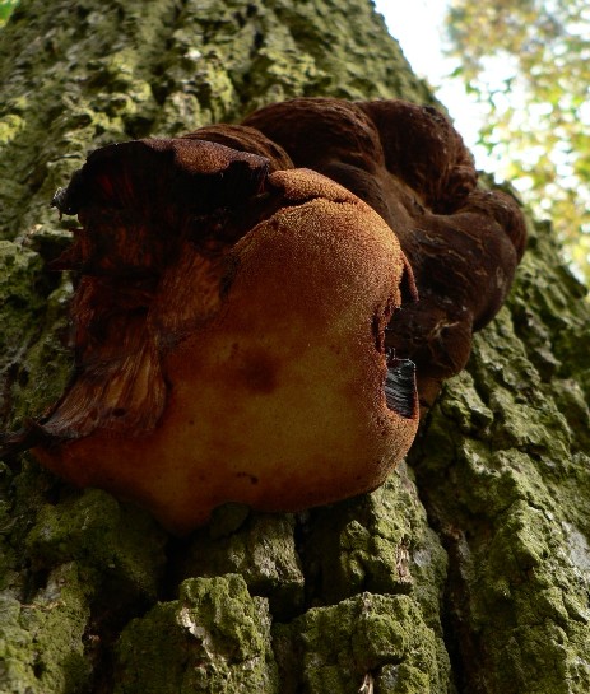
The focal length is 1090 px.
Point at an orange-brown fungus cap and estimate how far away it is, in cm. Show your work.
Location: (228, 335)
Edges: (167, 140), (282, 507)
Span in the image = √((282 − 167)² + (507 − 140)²) = 385 px
Physical span ≈ 14.7 cm
Distance = focal length × physical span / span in the image = 1090 × 14.7 / 385 = 41.6 cm
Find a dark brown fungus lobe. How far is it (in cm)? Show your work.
Location: (417, 213)
Edges: (340, 101), (483, 325)
Span in the image = √((483 − 340)² + (325 − 101)²) = 266 px
Physical span ≈ 12.3 cm
Distance = focal length × physical span / span in the image = 1090 × 12.3 / 266 = 50.4 cm
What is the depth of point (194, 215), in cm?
42.7
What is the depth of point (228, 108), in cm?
67.2
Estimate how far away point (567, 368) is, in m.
0.63
